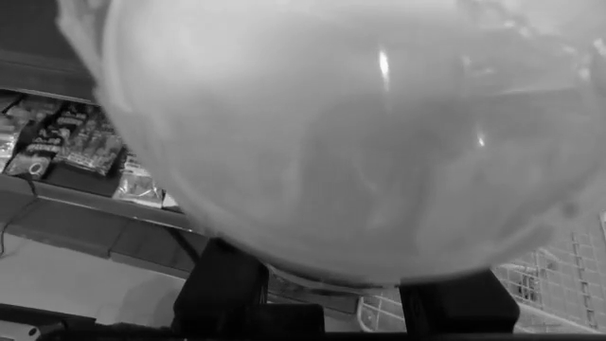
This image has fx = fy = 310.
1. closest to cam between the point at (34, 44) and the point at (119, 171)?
The point at (34, 44).
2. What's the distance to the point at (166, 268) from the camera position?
1.089 meters.
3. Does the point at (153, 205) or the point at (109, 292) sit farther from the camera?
The point at (109, 292).
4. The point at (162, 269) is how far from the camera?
1.098 meters.
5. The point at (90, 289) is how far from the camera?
1.115 meters.
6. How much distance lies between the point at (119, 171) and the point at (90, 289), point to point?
0.610 meters.
